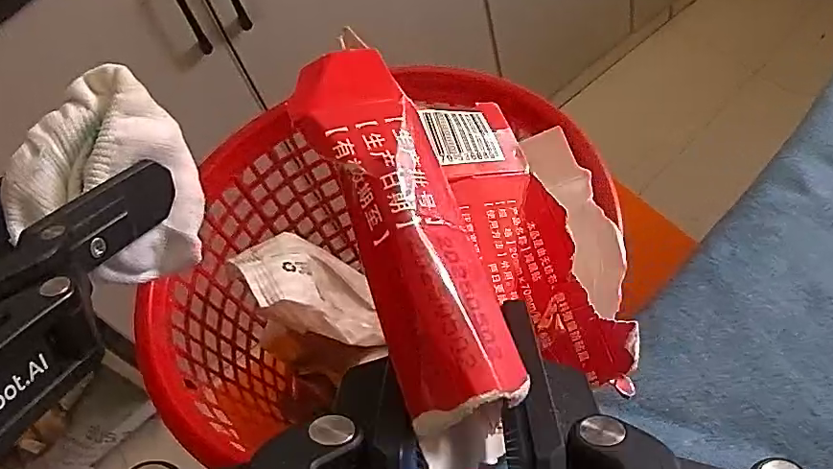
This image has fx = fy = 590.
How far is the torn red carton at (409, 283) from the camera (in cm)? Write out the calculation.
Physical size: about 1.8 cm
Edge pixels: (371, 298), (481, 256)
Apparent size = sqrt((481 - 371)^2 + (298 - 256)^2) = 118 px
Distance from the camera = focal length * physical size / apparent size = 590 * 1.8 / 118 = 9.0 cm
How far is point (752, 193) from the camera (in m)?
0.212
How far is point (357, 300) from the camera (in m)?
0.295
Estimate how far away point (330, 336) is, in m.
0.263
